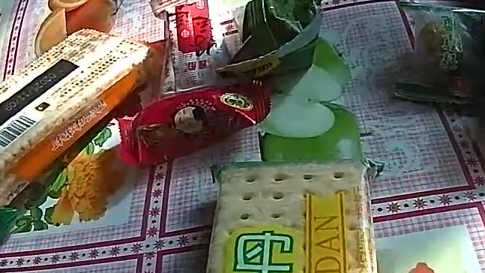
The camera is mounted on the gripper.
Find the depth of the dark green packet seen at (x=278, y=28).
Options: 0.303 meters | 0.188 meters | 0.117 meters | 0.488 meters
0.188 meters
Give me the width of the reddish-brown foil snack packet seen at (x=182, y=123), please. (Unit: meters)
0.025 meters
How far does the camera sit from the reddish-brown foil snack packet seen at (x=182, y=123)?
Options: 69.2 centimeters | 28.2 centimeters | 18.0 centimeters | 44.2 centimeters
18.0 centimeters
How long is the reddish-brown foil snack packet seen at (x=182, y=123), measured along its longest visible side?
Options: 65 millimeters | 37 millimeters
65 millimeters
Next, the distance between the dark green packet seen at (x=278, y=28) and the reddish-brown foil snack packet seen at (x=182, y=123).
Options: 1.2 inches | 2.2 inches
2.2 inches
